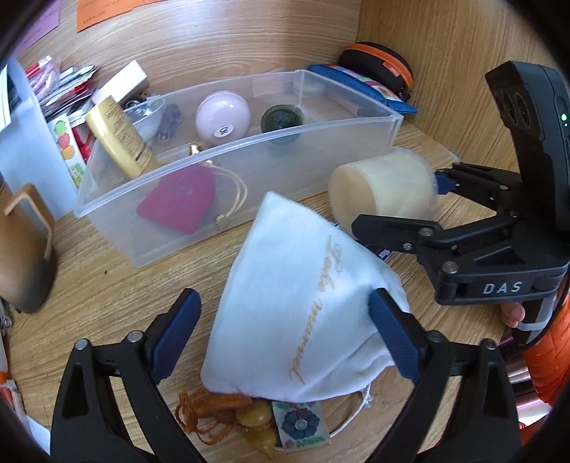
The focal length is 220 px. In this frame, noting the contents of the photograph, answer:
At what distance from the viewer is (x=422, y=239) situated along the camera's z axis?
0.296ft

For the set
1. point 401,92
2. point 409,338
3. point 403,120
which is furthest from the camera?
point 403,120

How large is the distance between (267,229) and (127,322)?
0.394 ft

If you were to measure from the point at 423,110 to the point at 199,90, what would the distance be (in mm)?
386

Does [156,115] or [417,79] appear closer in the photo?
[156,115]

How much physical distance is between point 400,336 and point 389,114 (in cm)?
18.6

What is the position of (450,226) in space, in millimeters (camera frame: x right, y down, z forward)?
(180, -4, 187)

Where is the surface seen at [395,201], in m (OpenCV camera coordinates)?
(0.066, -0.017, 0.119)

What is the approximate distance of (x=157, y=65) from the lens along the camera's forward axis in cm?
21.3

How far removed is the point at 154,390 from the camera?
0.04 meters

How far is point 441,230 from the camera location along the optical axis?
0.287ft

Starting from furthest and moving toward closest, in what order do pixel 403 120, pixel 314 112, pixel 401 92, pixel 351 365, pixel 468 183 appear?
pixel 403 120 → pixel 401 92 → pixel 314 112 → pixel 468 183 → pixel 351 365

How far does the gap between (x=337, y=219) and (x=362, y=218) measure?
3.8 centimetres

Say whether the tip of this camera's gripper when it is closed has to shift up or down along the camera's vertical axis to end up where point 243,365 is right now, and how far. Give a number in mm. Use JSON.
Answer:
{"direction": "down", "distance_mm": 28}

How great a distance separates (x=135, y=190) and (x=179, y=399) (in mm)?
116

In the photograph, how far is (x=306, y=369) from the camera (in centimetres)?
8.4

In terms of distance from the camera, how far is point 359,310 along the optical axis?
97 millimetres

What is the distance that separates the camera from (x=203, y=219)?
143mm

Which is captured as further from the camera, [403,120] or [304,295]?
[403,120]

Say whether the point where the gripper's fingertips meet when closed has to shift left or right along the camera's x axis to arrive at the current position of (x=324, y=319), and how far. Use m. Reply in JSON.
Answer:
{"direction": "right", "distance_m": 0.018}

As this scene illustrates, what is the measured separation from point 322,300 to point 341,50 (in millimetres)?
507

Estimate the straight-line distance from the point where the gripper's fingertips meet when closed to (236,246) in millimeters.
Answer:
51

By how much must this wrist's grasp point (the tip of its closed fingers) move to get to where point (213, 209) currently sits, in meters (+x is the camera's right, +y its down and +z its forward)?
(-0.047, -0.049, 0.010)

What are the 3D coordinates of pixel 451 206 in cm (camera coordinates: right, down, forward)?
(20.2, -3.0, 20.8)

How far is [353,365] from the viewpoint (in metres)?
0.09

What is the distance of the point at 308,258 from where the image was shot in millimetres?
103

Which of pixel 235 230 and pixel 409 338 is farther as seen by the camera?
pixel 235 230
